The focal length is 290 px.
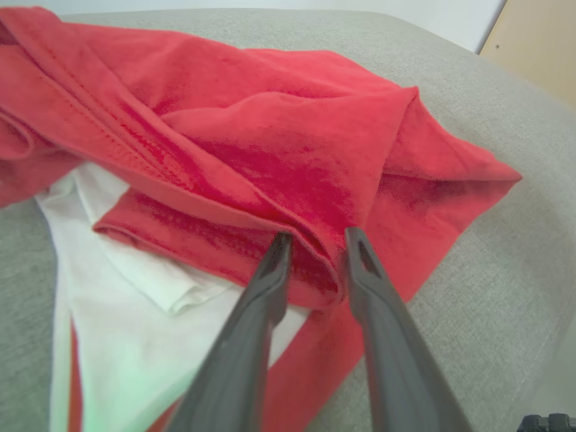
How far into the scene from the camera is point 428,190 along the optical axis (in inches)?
6.11

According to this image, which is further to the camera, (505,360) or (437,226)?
(437,226)

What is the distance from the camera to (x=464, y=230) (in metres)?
0.151

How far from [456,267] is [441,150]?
0.198ft

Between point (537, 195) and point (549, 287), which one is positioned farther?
point (537, 195)

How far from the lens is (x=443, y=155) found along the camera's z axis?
13.8 centimetres

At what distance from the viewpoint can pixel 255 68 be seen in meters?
0.148

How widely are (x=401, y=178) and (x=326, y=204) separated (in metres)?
0.063

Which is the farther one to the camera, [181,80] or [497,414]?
[181,80]

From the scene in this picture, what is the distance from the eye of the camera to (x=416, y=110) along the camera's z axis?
0.134 meters

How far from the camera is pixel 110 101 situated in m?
0.123

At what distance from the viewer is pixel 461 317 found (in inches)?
4.85

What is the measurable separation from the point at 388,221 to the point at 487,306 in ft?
0.209

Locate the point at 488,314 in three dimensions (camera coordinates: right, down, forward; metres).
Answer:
(0.096, 0.047, 0.127)

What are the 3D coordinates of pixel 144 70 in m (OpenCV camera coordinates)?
(-0.062, -0.064, 0.132)

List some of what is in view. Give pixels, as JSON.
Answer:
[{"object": "garment", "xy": [267, 138]}]

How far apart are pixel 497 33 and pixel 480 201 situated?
4.193ft

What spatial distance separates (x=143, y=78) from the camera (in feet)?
0.427
